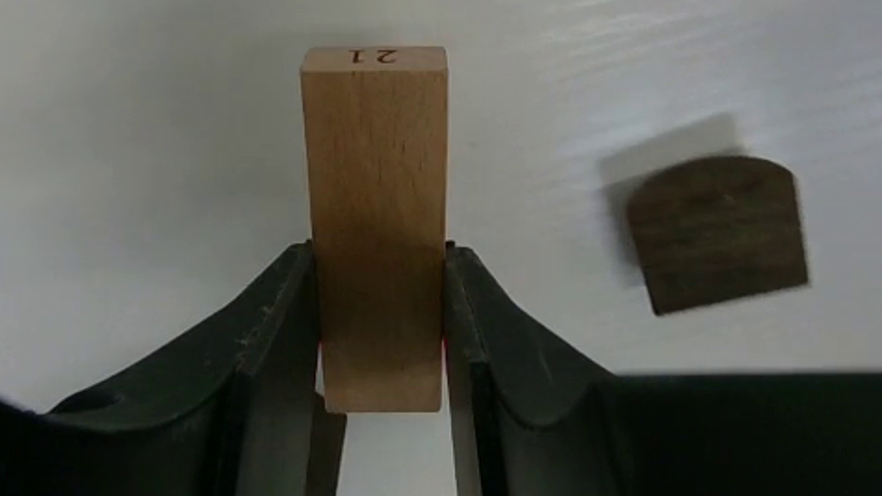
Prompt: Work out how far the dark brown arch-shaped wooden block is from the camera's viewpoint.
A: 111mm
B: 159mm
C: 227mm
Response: B

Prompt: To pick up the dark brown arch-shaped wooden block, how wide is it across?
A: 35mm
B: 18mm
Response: A

